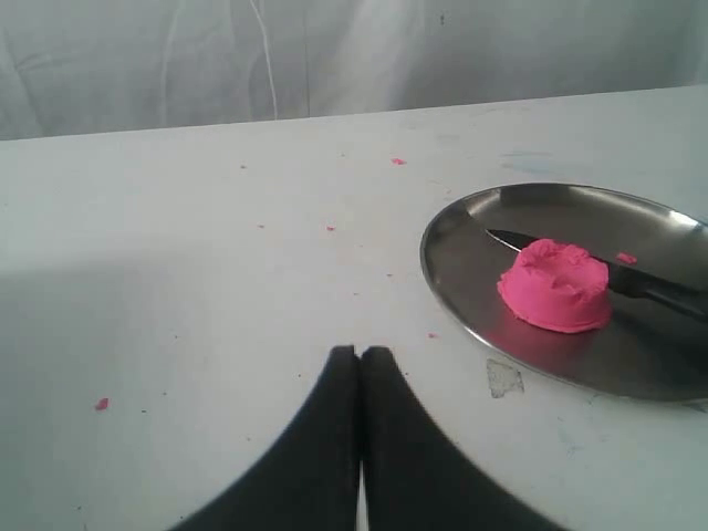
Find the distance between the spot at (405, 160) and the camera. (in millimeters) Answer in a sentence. Looking through the camera, the spot at (405, 160) is about 604 millimeters away.
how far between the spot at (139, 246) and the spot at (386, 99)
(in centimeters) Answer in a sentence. The Euclidean distance from the spot at (139, 246) to the spot at (386, 99) measures 46.0 centimeters.
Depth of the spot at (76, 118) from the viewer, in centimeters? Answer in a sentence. From the lens, the spot at (76, 118) is about 73.9 centimeters away.
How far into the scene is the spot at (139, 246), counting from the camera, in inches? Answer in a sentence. The camera sees the spot at (139, 246) at a depth of 18.3 inches.
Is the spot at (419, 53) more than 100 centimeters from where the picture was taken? No.
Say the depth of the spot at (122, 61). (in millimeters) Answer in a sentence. Seen from the camera, the spot at (122, 61) lies at a depth of 712 millimeters.
